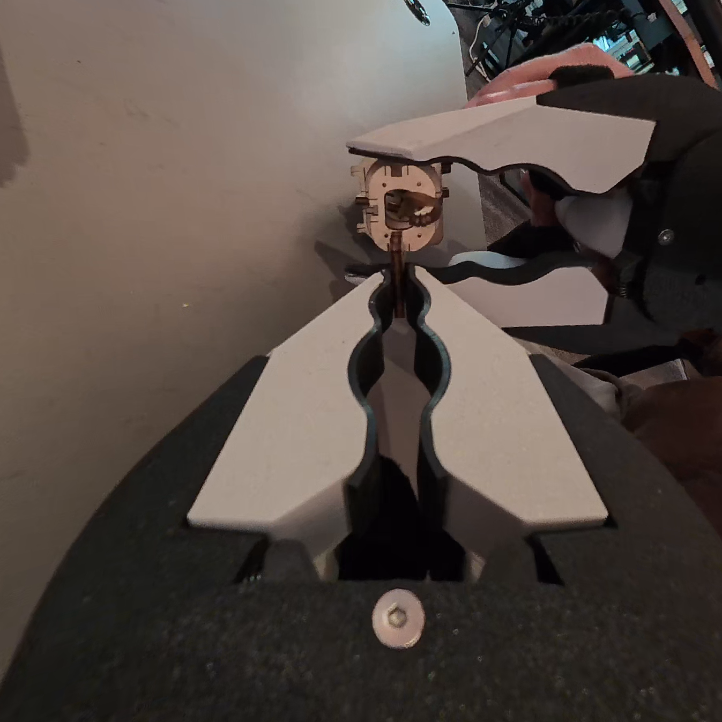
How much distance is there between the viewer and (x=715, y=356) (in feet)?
1.030

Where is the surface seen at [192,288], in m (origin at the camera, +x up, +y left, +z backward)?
(0.025, 0.054, -0.147)

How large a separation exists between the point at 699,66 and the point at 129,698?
7.026 feet

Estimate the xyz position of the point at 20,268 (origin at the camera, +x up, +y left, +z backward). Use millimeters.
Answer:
(25, 86, -120)

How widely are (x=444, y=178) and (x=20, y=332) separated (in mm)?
250

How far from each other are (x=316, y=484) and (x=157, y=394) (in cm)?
7.8

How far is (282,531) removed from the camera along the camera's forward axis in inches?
2.66

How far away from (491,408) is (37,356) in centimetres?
11.1

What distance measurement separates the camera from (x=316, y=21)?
0.244 m

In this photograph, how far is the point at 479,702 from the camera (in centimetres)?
4.6

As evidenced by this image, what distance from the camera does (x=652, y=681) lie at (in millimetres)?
46

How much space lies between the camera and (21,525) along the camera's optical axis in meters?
0.107

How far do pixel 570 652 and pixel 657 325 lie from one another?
15.1cm

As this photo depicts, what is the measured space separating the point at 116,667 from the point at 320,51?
28.2cm

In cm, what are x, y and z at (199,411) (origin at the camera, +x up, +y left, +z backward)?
(-0.9, 3.0, -8.8)

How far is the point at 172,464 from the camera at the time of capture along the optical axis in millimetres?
78

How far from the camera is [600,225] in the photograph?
15.9 cm

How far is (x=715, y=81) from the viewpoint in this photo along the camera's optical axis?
131.7cm
